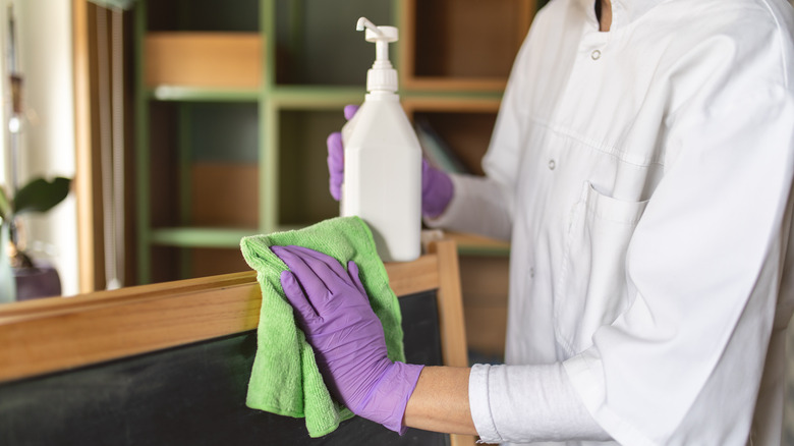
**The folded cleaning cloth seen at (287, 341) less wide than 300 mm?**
Yes.

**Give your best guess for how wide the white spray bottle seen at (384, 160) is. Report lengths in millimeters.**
73 mm.

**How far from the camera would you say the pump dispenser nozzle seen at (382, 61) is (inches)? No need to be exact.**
32 in.

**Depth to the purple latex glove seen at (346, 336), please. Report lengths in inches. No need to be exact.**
29 in.

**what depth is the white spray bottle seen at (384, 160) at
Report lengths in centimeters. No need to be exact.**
80 cm.

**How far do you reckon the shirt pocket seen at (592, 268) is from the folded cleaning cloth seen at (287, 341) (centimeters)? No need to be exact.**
37 cm.

